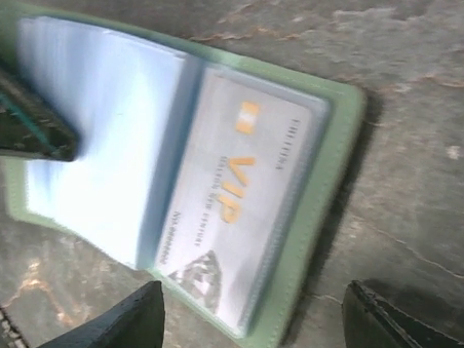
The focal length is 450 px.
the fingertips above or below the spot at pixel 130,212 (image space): below
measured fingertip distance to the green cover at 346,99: 2.8 inches
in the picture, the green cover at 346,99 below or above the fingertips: above
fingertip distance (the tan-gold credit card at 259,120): 2.4 inches
